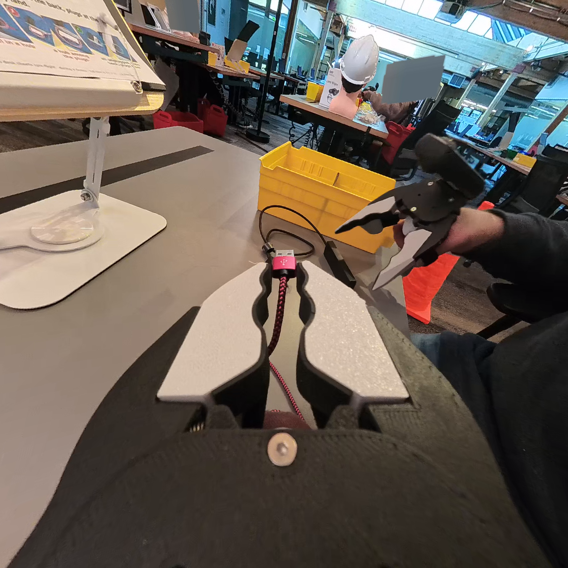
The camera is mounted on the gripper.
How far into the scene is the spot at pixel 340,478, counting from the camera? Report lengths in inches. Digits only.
1.8

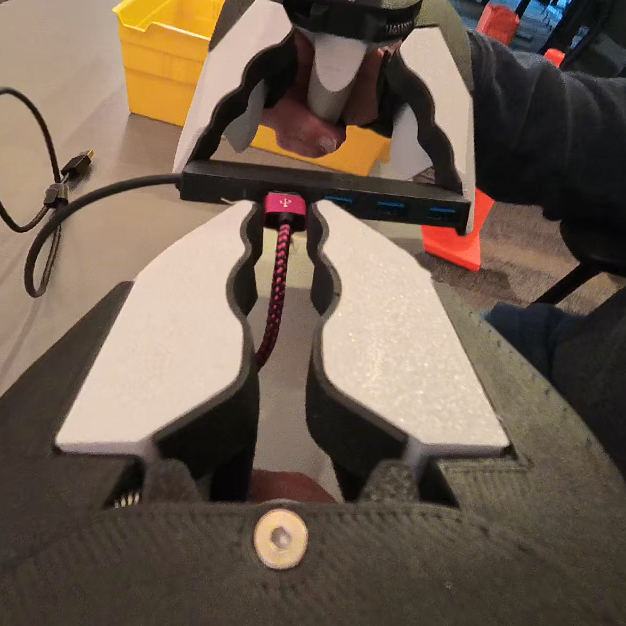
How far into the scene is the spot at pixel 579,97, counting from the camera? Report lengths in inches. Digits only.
12.7

